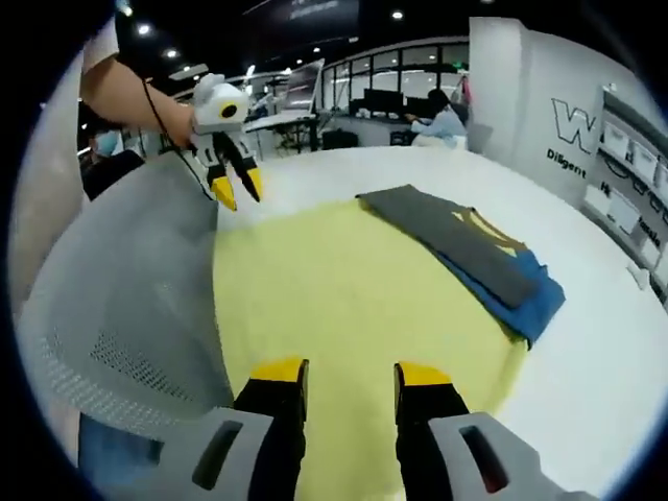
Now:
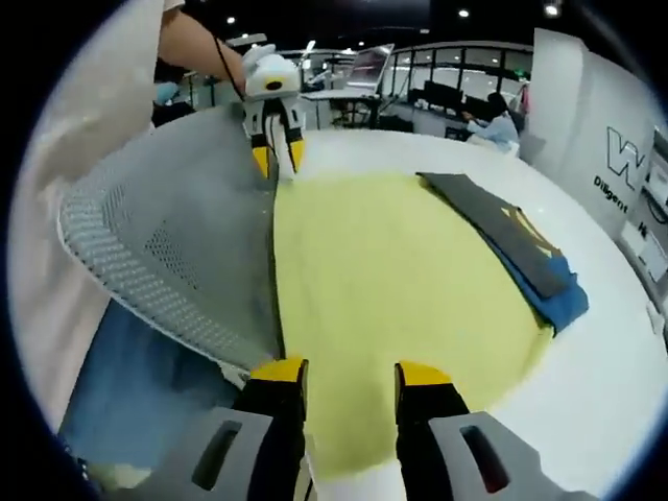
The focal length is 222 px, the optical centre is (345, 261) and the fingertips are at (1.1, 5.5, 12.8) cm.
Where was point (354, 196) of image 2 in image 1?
[292, 237]
